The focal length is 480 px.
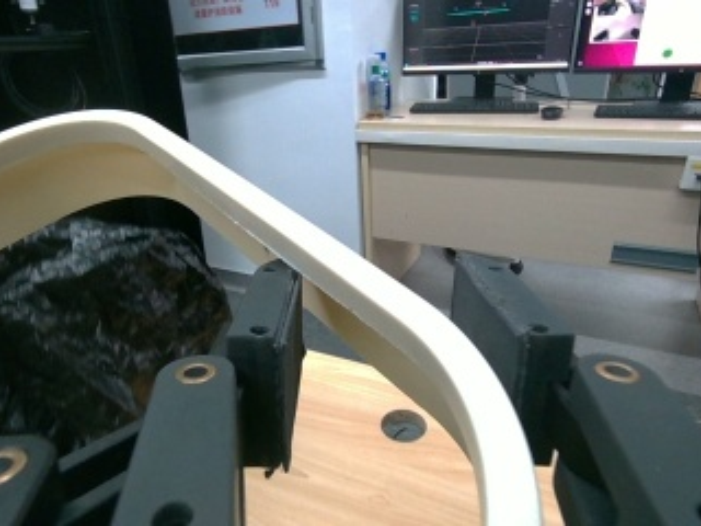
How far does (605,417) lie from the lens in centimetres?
6.2

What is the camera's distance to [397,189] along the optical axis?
162.4cm

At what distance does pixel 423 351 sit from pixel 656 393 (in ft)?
0.109

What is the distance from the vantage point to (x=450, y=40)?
5.628ft

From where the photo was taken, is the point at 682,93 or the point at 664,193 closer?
the point at 664,193

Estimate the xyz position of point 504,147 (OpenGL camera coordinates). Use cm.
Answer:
(44.6, 33.3, -138.6)

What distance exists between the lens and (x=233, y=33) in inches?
62.89

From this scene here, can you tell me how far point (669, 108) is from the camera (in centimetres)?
142.8

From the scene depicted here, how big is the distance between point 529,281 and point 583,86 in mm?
826

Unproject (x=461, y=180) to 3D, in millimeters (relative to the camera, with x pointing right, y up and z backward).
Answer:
(347, 259, -1507)

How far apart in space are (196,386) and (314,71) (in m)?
1.614

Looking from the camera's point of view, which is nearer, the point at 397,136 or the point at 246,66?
the point at 397,136

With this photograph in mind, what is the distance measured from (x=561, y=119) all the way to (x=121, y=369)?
1495 millimetres

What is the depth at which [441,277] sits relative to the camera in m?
2.093

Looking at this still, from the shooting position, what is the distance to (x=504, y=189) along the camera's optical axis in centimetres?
145.5

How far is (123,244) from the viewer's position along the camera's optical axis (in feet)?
0.742

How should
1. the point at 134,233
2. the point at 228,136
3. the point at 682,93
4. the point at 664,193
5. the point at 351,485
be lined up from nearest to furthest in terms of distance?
the point at 134,233, the point at 351,485, the point at 664,193, the point at 682,93, the point at 228,136
